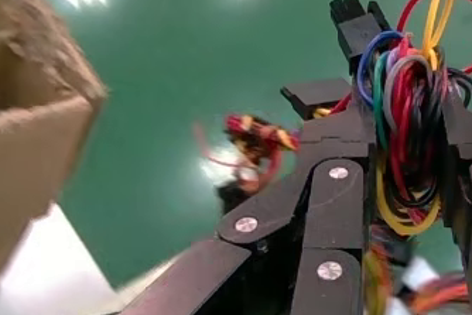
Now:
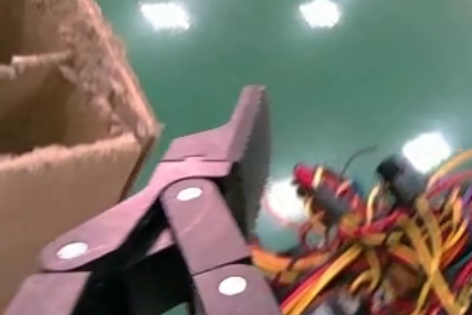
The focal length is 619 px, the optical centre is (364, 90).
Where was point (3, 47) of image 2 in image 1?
out of view
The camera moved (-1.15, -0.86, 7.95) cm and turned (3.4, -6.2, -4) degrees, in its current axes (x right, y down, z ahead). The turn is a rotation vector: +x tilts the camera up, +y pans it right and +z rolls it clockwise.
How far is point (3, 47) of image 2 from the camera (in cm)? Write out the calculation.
Same point in image 1: out of view, so can't triangulate
Estimated depth ≈ 47.6 cm
